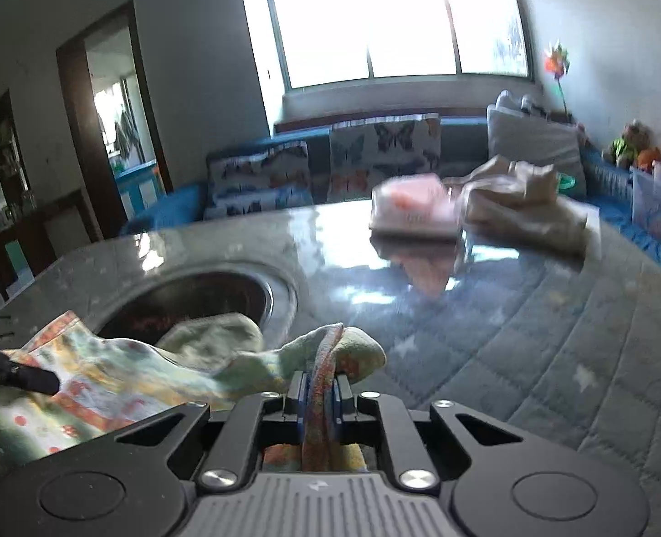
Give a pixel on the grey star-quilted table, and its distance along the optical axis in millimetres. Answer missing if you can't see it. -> (545, 347), 224 millimetres
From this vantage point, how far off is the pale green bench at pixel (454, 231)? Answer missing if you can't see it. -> missing
